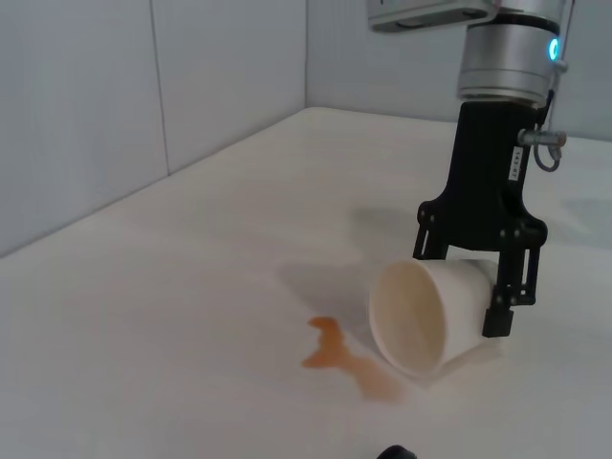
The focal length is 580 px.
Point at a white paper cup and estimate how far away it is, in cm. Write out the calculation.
Position in the image: (427, 316)
Opposite edges: (368, 318), (485, 318)
Size in the image = 485 - 368 = 117 px
Real size ≈ 7.5 cm
Depth = focal length · real size / size in the image = 580 · 7.5 / 117 = 37.2 cm
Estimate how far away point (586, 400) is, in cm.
35.9
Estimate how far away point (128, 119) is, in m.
0.597
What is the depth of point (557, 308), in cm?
44.9
